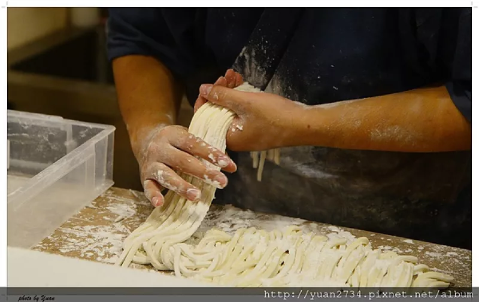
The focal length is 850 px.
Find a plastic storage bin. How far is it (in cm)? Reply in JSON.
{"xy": [52, 171], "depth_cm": 105.4}
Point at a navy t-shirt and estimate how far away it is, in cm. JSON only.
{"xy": [329, 77], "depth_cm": 112.3}
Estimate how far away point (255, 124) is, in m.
1.06
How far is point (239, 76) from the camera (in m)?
1.13
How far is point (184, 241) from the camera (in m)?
1.02
